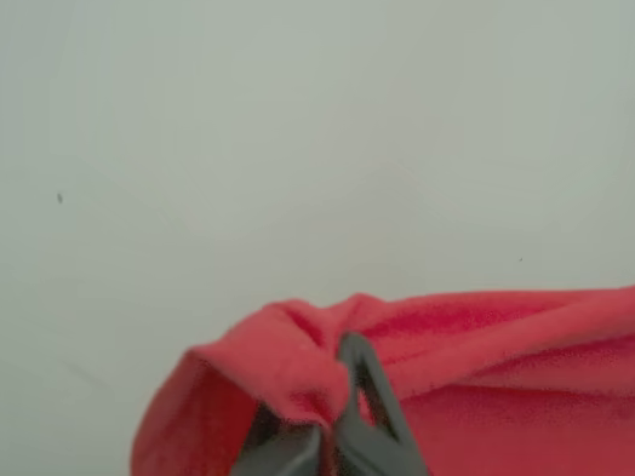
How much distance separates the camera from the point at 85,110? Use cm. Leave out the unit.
43.2

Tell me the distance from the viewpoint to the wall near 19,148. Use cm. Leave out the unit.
42.5

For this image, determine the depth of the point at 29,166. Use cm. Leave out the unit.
43.3

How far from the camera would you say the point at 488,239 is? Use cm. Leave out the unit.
66.3

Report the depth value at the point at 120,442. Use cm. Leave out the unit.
57.5

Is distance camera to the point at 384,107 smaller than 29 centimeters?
nope

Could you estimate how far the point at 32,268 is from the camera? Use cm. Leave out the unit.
46.6

